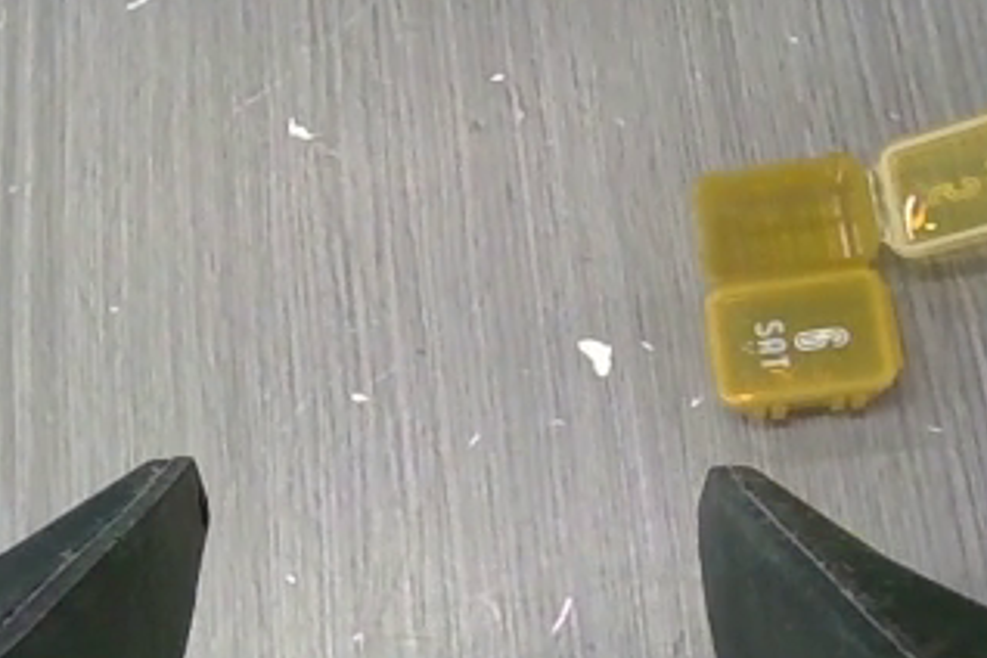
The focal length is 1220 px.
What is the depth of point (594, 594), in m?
0.294
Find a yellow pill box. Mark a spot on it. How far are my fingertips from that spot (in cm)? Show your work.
Where the fingertips would meet: pixel (446, 492), depth ≈ 14.9 cm
Yellow pill box: pixel (808, 339), depth ≈ 27.3 cm
Forward = object depth - fingertip depth = 27.3 - 14.9 = 12.4 cm
Right of the fingertips ≈ 7.9 cm
Down from the fingertips ≈ -1.9 cm
Distance = √(forward² + right² + down²) = √(12.4² + 7.9² + (-1.9)²) = 14.8 cm
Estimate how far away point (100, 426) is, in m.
0.334
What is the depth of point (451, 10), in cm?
34.1
